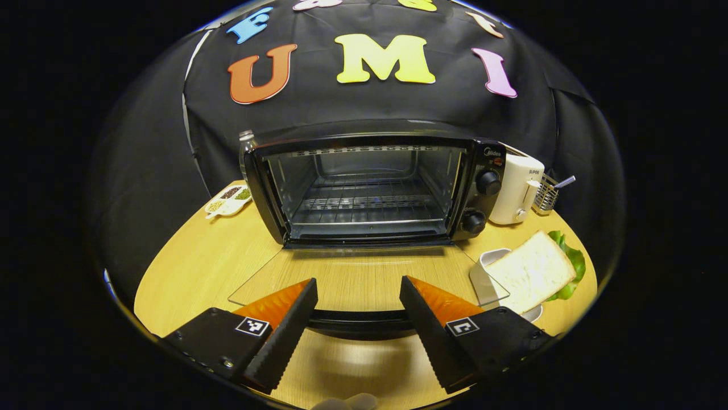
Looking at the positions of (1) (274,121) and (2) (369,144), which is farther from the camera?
(1) (274,121)

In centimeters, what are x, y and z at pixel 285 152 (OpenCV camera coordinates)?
(-8.4, -7.1, 17.9)

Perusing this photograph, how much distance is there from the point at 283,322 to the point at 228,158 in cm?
78.4

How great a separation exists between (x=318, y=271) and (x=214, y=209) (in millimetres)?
362

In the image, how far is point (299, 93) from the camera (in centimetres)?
46.9

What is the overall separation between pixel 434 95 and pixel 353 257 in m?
0.61

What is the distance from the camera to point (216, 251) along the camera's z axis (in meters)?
0.27

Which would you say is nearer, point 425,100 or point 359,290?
point 359,290

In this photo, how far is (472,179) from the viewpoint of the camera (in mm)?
181

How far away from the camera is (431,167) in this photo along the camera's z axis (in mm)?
296

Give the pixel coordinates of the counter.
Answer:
(193,268)

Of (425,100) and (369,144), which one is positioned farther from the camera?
(425,100)

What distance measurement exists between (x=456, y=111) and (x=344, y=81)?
400mm

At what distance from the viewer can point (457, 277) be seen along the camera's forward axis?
214 millimetres

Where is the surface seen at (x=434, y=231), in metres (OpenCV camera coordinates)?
(0.107, 0.037, 0.250)

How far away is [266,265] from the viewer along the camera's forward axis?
0.26 metres

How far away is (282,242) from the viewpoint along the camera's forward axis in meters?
0.26

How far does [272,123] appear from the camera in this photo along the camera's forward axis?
51.9 centimetres

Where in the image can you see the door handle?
(358, 319)
